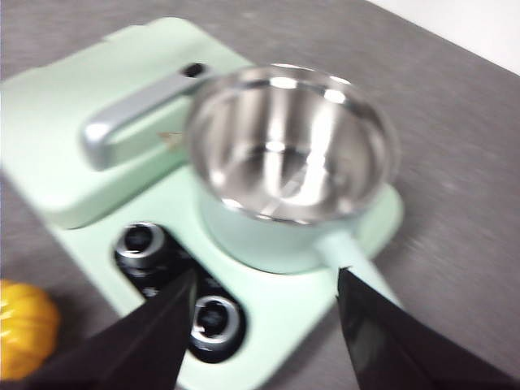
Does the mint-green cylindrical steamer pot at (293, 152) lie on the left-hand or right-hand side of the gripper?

Right

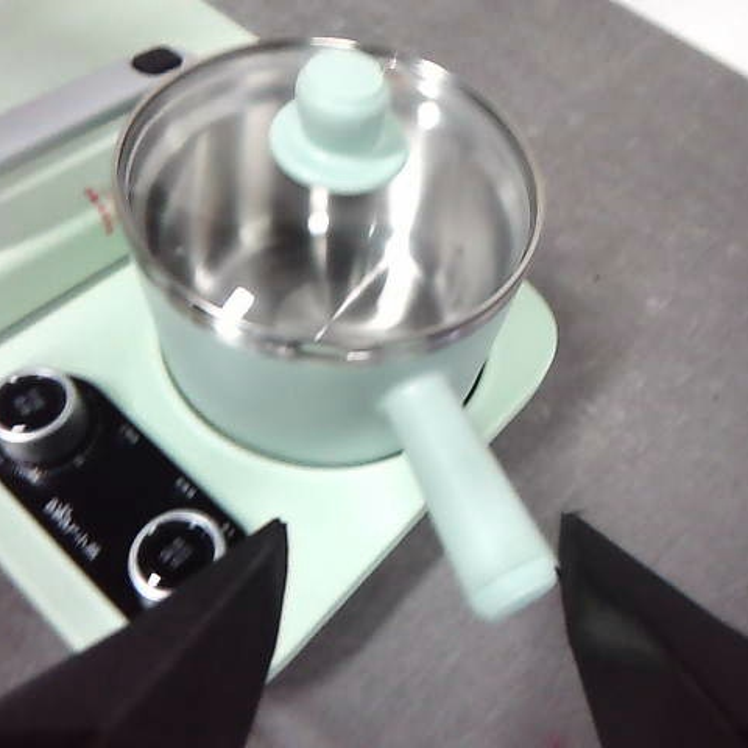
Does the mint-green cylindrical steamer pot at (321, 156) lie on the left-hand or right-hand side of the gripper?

Left

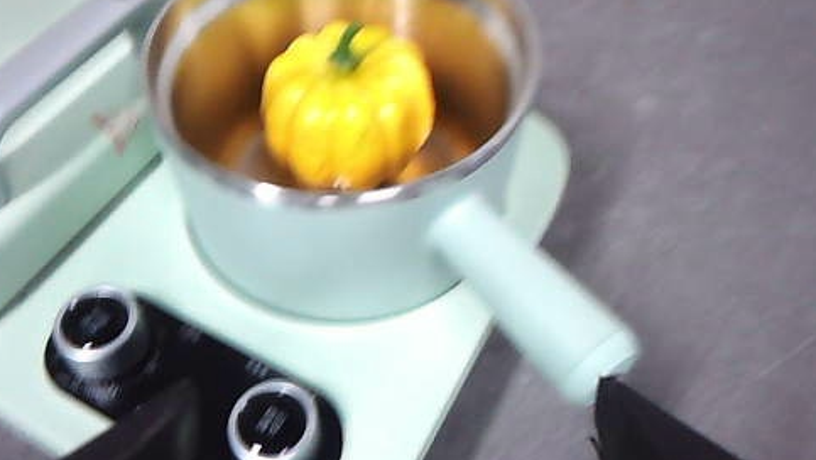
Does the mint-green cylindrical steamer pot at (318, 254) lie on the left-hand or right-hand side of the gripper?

Left

